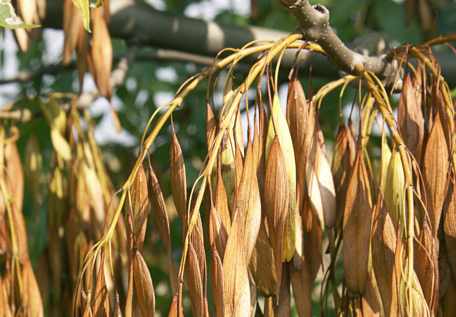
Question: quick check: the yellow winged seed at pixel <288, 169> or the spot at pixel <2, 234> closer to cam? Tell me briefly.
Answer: It's the yellow winged seed at pixel <288, 169>.

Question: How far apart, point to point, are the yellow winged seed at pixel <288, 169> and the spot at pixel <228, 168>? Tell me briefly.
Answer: Approximately 1.5 cm.

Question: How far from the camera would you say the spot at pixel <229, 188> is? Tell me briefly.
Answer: Its depth is about 17.6 cm.

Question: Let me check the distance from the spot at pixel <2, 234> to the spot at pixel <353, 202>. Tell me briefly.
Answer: I get 11.4 cm.

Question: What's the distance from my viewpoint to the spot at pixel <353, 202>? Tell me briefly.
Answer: I'd estimate 18.3 cm.

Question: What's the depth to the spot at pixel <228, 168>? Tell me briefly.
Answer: Around 17.5 cm.

